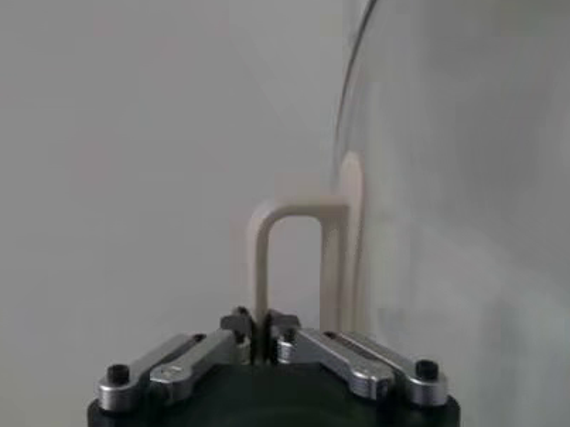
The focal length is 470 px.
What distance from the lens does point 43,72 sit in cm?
50.2

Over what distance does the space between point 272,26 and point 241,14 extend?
0.037 metres

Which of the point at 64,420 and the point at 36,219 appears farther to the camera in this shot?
the point at 64,420

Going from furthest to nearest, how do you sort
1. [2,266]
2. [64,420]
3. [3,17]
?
[64,420], [2,266], [3,17]

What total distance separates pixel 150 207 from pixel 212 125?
12.3 centimetres

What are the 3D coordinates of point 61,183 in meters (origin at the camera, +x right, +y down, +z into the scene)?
(-0.268, -0.036, 0.530)

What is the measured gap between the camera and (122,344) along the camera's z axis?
0.581 meters

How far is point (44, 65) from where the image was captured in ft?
1.642

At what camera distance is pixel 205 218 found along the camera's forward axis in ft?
1.820

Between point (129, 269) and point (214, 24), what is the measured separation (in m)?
0.306

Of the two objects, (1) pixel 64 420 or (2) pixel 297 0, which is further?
(1) pixel 64 420

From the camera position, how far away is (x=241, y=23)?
0.513 m

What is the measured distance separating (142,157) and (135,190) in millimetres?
40

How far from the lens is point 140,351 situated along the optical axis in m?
0.584

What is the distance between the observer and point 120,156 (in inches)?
20.86

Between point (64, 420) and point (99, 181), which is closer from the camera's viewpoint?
point (99, 181)

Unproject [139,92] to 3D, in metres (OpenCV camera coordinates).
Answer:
(-0.168, -0.139, 0.517)

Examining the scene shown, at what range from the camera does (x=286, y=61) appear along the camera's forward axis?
20.70 inches

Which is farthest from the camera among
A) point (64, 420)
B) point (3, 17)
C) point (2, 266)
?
point (64, 420)

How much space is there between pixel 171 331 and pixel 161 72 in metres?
0.318

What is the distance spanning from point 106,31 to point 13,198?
228mm

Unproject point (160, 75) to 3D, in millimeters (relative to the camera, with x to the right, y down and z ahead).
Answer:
(-142, -157, 515)

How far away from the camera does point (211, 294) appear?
0.576 metres
